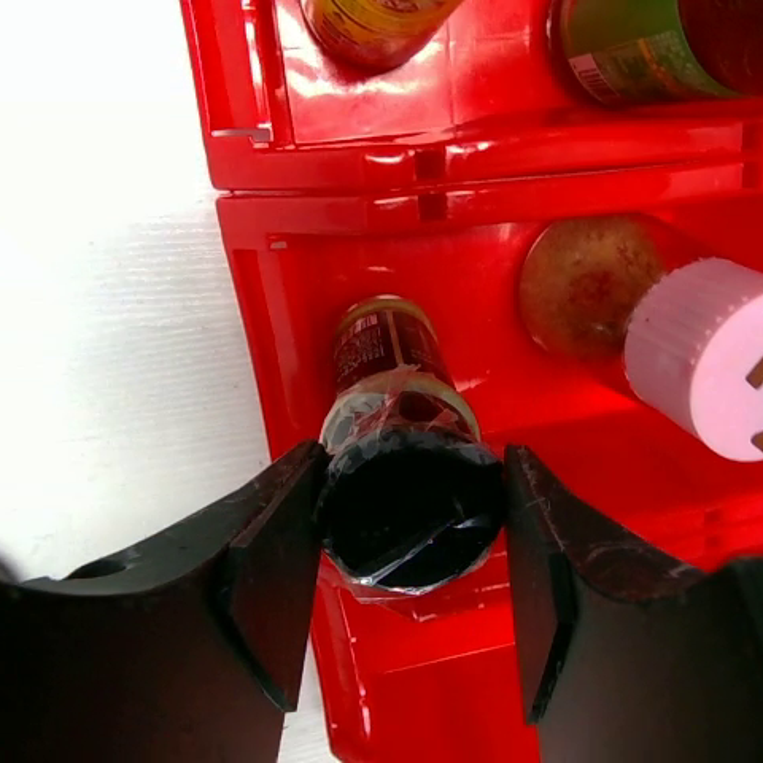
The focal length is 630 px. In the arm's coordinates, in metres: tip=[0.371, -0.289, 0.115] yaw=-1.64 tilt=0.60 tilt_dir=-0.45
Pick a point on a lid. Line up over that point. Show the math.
Lid: at (738, 350)
Where the gripper would land: (415, 457)
Gap right in the picture ≈ 0.077 m
Gap up in the picture ≈ 0.024 m
Picture right, in the arm's axes = (cos(yaw), sin(yaw)) = (cos(-1.64), sin(-1.64)) = (-0.069, -0.998)
Picture up, in the arm's axes = (-sin(yaw), cos(yaw)) = (0.998, -0.069)
Move = gap right × picture right + gap up × picture up = 0.077 × (-0.069, -0.998) + 0.024 × (0.998, -0.069) = (0.019, -0.079) m
New position = tip + move = (0.371, -0.289) + (0.019, -0.079) = (0.390, -0.368) m
Length of the move = √(0.019² + (-0.079)²) = 0.081 m
Lined up to begin with (within 0.02 m)? 0.081 ≥ 0.02, so no
